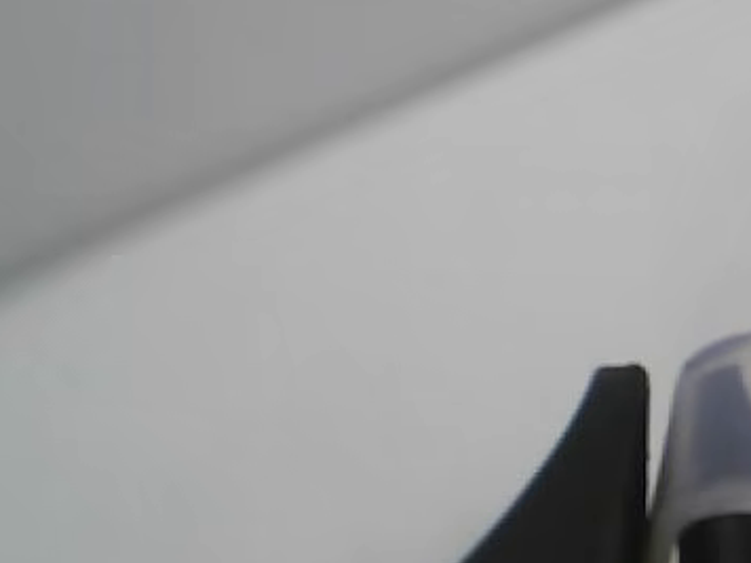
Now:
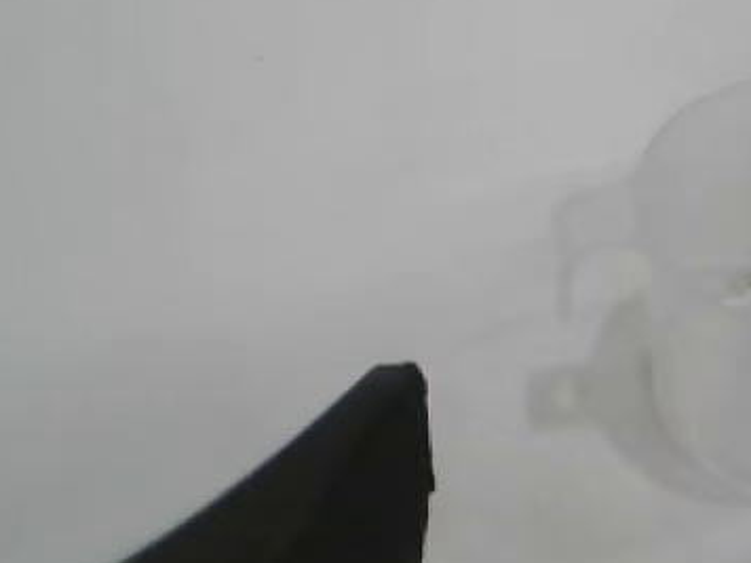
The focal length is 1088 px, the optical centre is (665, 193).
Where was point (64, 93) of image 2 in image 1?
out of view
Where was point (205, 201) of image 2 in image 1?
out of view
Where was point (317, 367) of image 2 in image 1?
out of view
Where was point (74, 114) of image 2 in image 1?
out of view
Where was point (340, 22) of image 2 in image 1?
[277, 444]
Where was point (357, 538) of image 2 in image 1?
on the gripper
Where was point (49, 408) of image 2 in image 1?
out of view
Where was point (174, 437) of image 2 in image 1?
out of view
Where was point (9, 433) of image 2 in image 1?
out of view
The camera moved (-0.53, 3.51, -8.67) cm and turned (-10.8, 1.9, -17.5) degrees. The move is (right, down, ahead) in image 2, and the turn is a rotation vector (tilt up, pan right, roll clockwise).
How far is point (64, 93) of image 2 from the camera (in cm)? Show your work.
Same point in image 1: out of view, so can't triangulate
Estimated depth ~ 33.1 cm
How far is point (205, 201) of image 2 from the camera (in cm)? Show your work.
Same point in image 1: out of view, so can't triangulate
Estimated depth ~ 30.7 cm
